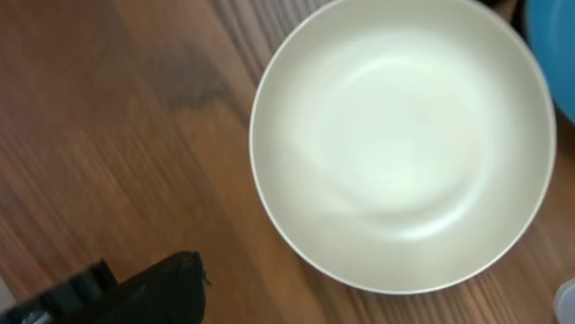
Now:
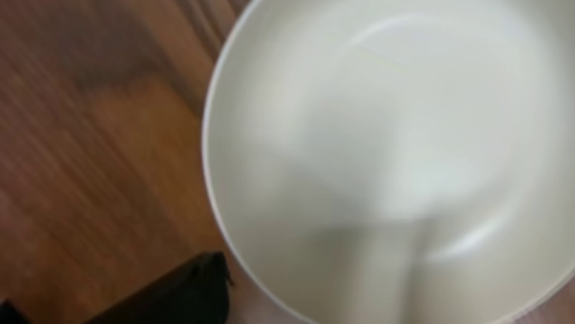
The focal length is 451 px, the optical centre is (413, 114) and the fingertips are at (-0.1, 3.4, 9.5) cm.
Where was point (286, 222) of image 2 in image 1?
[307, 203]
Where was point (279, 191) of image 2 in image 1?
[304, 183]
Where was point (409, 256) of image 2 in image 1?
[398, 235]
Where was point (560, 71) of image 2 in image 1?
[497, 95]
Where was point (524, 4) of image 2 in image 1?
[465, 48]
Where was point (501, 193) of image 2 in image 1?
[465, 188]
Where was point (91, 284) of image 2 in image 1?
[160, 250]
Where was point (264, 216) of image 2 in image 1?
[291, 195]
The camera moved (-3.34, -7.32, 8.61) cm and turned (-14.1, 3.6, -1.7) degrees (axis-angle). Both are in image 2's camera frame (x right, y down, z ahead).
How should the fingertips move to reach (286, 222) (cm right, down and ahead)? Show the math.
In image 1: (307, 203)
Lens distortion: small
Corrected for the turn = (307, 203) rotated by (14.1, -3.6, 1.7) degrees = (278, 88)
Parallax in y = 88 - 222 = -134 px
Pixels from centre = 88 - 114 = -26 px
Depth = (focal length · move down - pixels from centre · move ahead) / parallax = (451 · (-7.32) - (-26) · 8.61) / (-134) = (-3301.32 - (-223.86)) / (-134) = -3077.46 / (-134) = 23.0 cm
Right of the camera = (x - centre x) · depth / focal length = (286 - 413) · 23.0 / 451 = -6.5 cm
Down from the camera = (y - centre y) · depth / focal length = (222 - 114) · 23.0 / 451 = 5.5 cm
From the fingertips = (right, down, depth) - fingertips = (-6.5, 5.5, 23.0) - (-0.1, 3.4, 9.5) = (-6.4, 2.1, 13.5) cm
Would closing now pinch that exact spot? no
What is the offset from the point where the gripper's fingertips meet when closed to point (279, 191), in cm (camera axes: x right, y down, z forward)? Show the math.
In image 1: (304, 183)
Lens distortion: small
Corrected for the turn = (304, 183) rotated by (14.1, -3.6, 1.7) degrees = (274, 68)
Parallax in y = 68 - 191 = -123 px
Pixels from centre = 68 - 114 = -46 px
Depth = (focal length · move down - pixels from centre · move ahead) / parallax = (451 · (-7.32) - (-46) · 8.61) / (-123) = (-3301.32 - (-396.06)) / (-123) = -2905.26 / (-123) = 23.6 cm
Right of the camera = (x - centre x) · depth / focal length = (279 - 413) · 23.6 / 451 = -7.0 cm
Down from the camera = (y - centre y) · depth / focal length = (191 - 114) · 23.6 / 451 = 4.0 cm
From the fingertips = (right, down, depth) - fingertips = (-7.0, 4.0, 23.6) - (-0.1, 3.4, 9.5) = (-6.9, 0.6, 14.1) cm
Would closing now pinch that exact spot? no
